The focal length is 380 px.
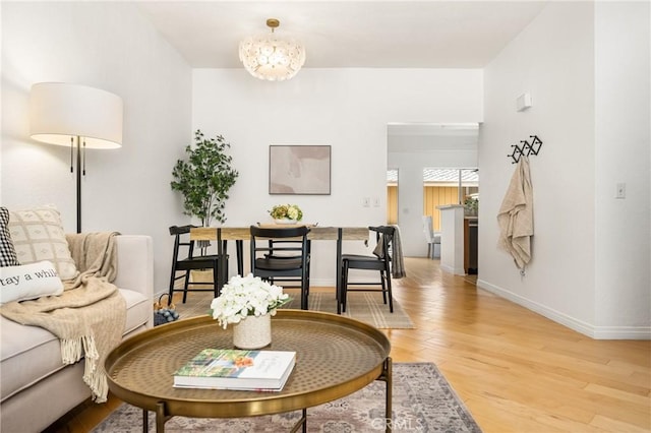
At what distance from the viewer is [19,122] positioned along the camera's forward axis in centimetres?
217

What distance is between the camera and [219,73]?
4816mm

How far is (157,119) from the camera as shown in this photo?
151 inches

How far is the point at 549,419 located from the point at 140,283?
6.64 feet

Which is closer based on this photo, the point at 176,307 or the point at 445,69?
the point at 176,307

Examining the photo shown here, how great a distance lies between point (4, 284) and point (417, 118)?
4352 mm

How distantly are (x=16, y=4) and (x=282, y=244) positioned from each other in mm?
3338

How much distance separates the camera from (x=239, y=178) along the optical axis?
4812 mm

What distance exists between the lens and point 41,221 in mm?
1866

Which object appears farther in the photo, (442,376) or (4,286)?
(442,376)

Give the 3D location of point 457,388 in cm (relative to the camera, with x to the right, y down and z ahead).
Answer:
(64, 84, 186)

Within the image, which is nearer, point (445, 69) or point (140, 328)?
point (140, 328)

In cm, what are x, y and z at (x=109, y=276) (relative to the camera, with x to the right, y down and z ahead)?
(-113, 32, 201)

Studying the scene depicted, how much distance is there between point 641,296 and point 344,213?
2.96 m

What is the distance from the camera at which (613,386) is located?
75.0 inches

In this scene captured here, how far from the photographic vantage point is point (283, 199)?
482 cm

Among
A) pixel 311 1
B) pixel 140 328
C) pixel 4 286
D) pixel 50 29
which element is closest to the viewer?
pixel 4 286

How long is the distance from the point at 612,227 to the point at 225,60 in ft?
13.7

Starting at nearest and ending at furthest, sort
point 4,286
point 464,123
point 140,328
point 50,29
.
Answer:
point 4,286 → point 140,328 → point 50,29 → point 464,123

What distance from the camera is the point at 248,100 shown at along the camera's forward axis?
481 cm

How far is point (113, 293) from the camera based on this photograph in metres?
1.76

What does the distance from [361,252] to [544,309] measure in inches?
84.5

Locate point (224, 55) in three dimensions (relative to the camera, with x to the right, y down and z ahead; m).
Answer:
(-1.16, -1.85, 4.39)
